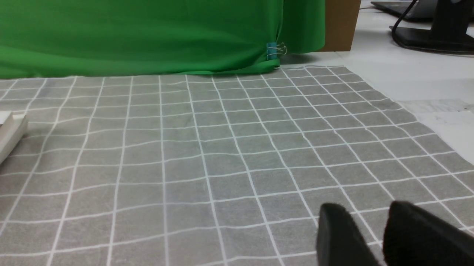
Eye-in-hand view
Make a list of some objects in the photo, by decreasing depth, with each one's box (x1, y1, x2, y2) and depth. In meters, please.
black monitor stand: [394, 0, 474, 53]; 0.746 m
brown cardboard box: [319, 0, 361, 51]; 0.698 m
blue binder clip: [267, 42, 278, 60]; 0.620 m
green cloth: [0, 0, 324, 78]; 0.564 m

